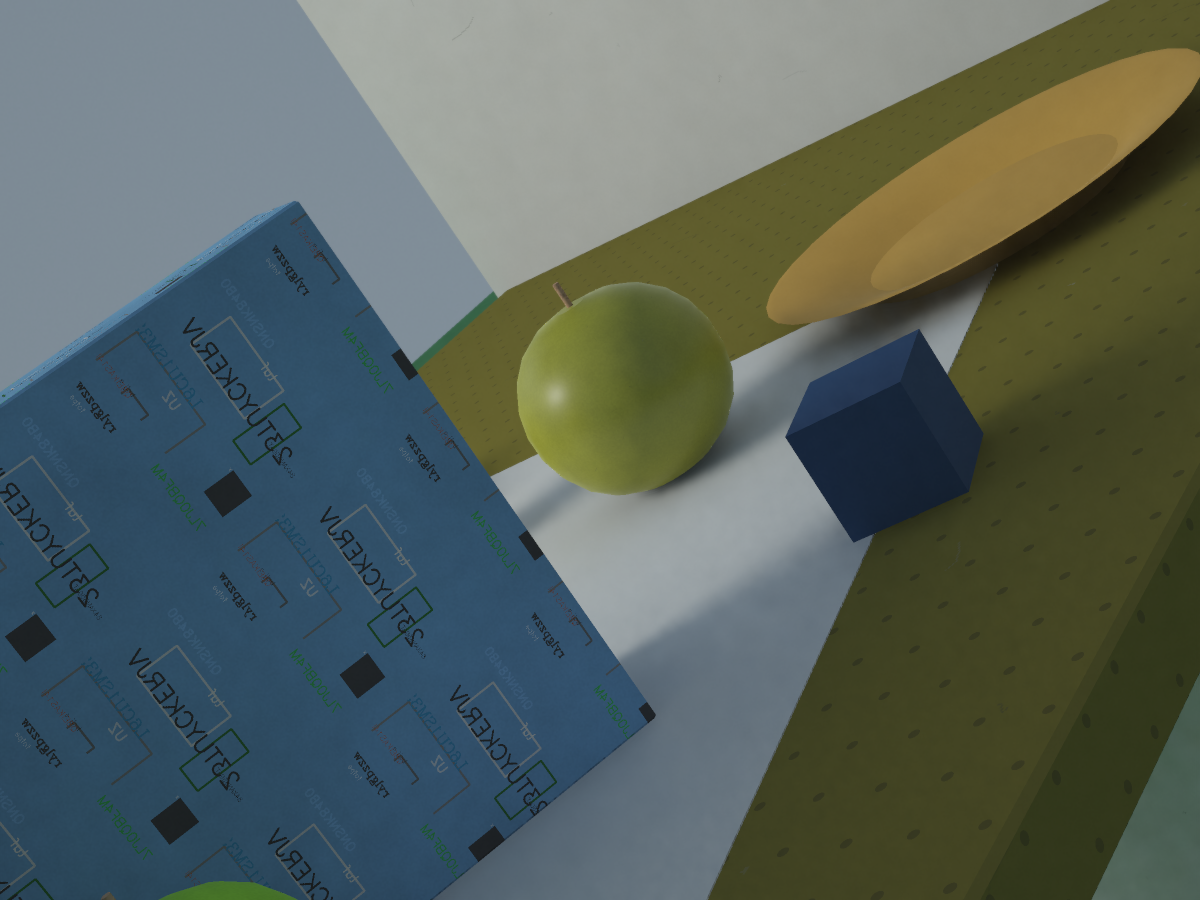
What's the camera's distance to the cube @ [886, 437]? A rough figure will do.
approximately 545mm

Is pixel [789, 158] nearer to the point the photo was taken from than the plate @ [986, 190]?
no

Can you tell how far pixel [110, 899] is from the camera? A rough figure will do.
approximately 430mm

In this picture, how far from the camera is pixel [1130, 631]? A rough figure will do.
approximately 431mm

